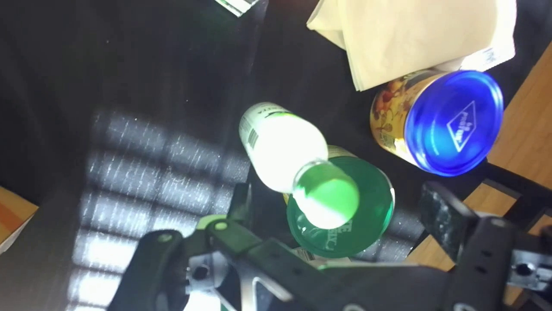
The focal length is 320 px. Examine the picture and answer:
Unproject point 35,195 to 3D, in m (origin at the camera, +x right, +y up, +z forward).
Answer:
(-0.204, -0.032, 0.266)

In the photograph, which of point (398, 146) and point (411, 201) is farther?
point (411, 201)

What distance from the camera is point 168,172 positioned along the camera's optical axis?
28.4cm

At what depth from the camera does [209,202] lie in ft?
0.98

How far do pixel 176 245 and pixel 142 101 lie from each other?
192mm

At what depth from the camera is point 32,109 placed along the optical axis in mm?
246

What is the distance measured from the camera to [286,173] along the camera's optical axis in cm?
17.2

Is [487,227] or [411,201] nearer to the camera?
[487,227]

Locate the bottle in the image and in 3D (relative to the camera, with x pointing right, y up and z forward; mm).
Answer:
(280, 147), at (1, 6, 178)

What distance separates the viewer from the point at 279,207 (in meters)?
0.32

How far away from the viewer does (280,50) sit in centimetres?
27.2

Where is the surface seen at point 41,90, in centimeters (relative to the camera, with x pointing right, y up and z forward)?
(-18.2, 5.2, 24.4)

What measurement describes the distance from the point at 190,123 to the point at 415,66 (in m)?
0.21

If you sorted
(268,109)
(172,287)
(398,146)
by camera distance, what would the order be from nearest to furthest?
(172,287) → (268,109) → (398,146)

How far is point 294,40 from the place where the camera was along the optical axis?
10.72 inches

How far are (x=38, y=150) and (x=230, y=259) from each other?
240 mm

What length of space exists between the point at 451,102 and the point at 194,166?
0.22 m

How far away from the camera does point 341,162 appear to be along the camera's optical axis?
0.807ft
